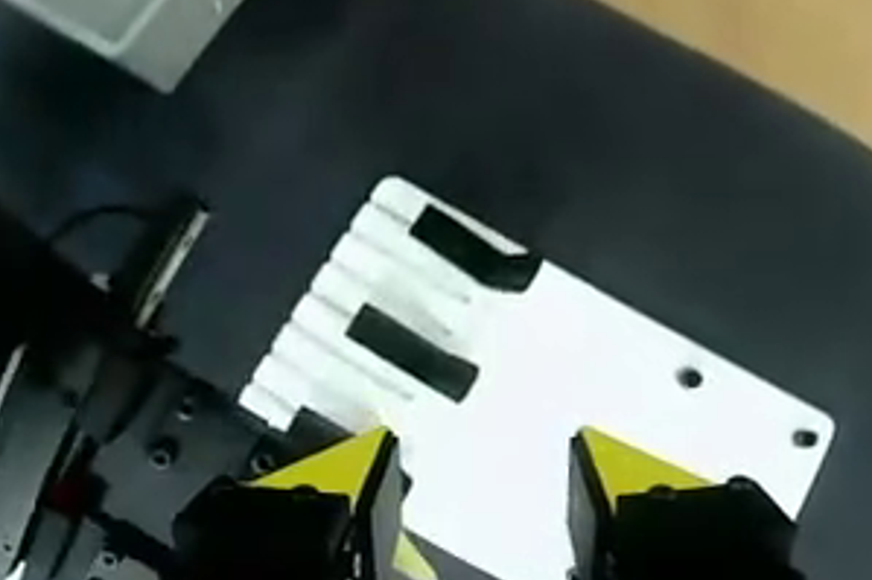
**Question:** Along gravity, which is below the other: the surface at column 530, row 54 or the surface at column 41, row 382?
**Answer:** The surface at column 530, row 54.

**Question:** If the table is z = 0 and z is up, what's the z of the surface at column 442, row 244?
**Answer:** 2.5 cm.

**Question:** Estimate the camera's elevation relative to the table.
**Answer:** 32.6 cm.

